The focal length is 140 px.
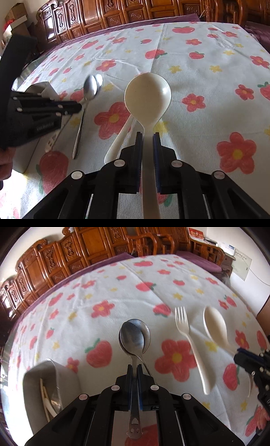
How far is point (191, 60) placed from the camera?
0.851 ft

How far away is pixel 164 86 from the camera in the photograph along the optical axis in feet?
0.504

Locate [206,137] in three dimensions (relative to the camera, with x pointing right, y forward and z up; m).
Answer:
(0.086, 0.150, -0.036)

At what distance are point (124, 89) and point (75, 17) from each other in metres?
1.456

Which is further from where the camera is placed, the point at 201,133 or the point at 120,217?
the point at 201,133

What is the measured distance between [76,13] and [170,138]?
1.582m

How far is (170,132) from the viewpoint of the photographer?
0.558 feet

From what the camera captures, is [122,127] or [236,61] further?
[236,61]

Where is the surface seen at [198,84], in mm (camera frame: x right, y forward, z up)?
(105, 209, 41)

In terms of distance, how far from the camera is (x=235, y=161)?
11.8 cm

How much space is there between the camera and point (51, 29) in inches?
51.60

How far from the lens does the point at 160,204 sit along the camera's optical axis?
0.117 metres

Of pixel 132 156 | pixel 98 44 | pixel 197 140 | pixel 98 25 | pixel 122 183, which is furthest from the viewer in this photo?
pixel 98 25

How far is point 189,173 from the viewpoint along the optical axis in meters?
0.069

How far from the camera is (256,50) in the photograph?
0.753 ft

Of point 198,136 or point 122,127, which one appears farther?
point 122,127

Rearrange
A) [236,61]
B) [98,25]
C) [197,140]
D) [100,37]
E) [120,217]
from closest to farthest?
1. [120,217]
2. [197,140]
3. [236,61]
4. [100,37]
5. [98,25]

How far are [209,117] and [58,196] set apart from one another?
0.183m

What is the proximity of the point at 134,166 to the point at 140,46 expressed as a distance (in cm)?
35.0

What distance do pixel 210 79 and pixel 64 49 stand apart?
0.735 m

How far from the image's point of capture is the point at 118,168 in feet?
0.251

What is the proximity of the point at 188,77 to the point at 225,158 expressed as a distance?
153 mm

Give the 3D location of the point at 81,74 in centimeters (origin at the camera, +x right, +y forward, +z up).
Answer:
(-15.0, 34.7, 9.5)
